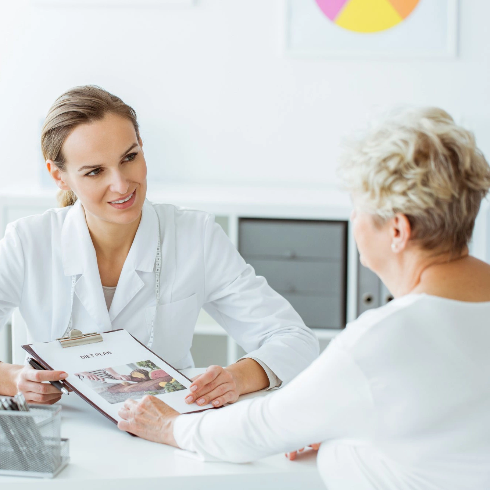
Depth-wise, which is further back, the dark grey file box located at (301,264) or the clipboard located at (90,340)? the dark grey file box
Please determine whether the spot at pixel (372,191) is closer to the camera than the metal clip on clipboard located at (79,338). yes
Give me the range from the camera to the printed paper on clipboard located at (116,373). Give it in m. around 1.56 m
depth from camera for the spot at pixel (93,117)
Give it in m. around 1.77 m
